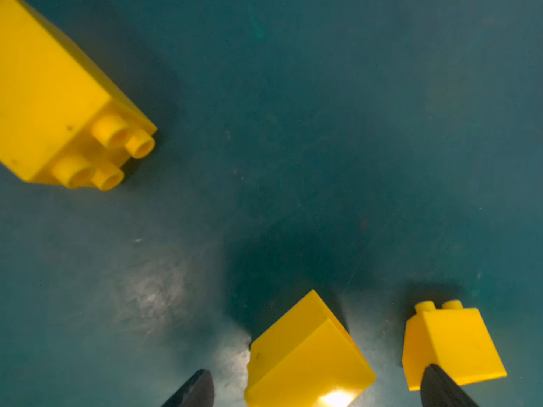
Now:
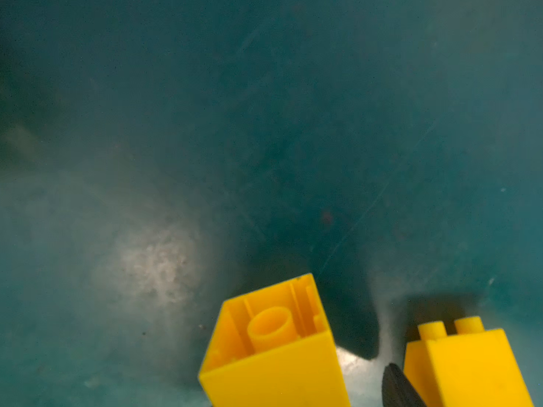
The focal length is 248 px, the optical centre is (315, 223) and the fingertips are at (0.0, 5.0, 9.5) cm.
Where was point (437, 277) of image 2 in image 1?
[438, 270]
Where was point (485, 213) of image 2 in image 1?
[470, 224]
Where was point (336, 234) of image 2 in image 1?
[369, 235]
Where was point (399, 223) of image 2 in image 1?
[412, 229]
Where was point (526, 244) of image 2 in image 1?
[500, 248]
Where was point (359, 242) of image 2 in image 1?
[385, 242]
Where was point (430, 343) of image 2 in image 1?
[425, 313]
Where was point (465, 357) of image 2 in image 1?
[450, 325]
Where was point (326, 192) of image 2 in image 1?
[363, 205]
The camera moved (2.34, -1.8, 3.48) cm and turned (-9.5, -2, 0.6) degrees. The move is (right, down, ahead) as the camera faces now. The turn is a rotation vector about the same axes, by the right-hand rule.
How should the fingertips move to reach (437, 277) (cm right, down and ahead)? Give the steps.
Same point in image 1: (438, 270)
Lens distortion: small
With the camera's turn undone = (438, 270) rotated by (9.5, 2, -0.6) degrees = (447, 227)
Disparity in y = 227 - 277 = -50 px
Pixels from centre = 227 - 223 = 4 px
Depth = (focal length × move down - pixels from centre × move ahead) / disparity = (248 × (-1.8) - 4 × 3.48) / (-50) = (-446.4 - 13.92) / (-50) = -460.32 / (-50) = 9.2 cm
Right of the camera = (x - centre x) × depth / focal length = (437 - 315) × 9.2 / 248 = 4.5 cm
Down from the camera = (y - centre y) × depth / focal length = (277 - 223) × 9.2 / 248 = 2.0 cm
From the fingertips = (right, down, depth) - fingertips = (4.5, 2.0, 9.2) - (0.0, 5.0, 9.5) = (4.5, -3.0, -0.3) cm
If I closed now, would that point be between the fingertips? no
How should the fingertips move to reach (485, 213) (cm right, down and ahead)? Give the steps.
Same point in image 1: (470, 224)
Lens distortion: small
With the camera's turn undone = (470, 224) rotated by (9.5, 2, -0.6) degrees = (484, 180)
Disparity in y = 180 - 213 = -33 px
Pixels from centre = 180 - 223 = -43 px
Depth = (focal length × move down - pixels from centre × move ahead) / disparity = (248 × (-1.8) - (-43) × 3.48) / (-33) = (-446.4 - (-149.64)) / (-33) = -296.76 / (-33) = 9.0 cm
Right of the camera = (x - centre x) × depth / focal length = (485 - 315) × 9.0 / 248 = 6.2 cm
Down from the camera = (y - centre y) × depth / focal length = (213 - 223) × 9.0 / 248 = -0.4 cm
From the fingertips = (right, down, depth) - fingertips = (6.2, -0.4, 9.0) - (0.0, 5.0, 9.5) = (6.2, -5.4, -0.5) cm
If I closed now, would that point be between the fingertips? no
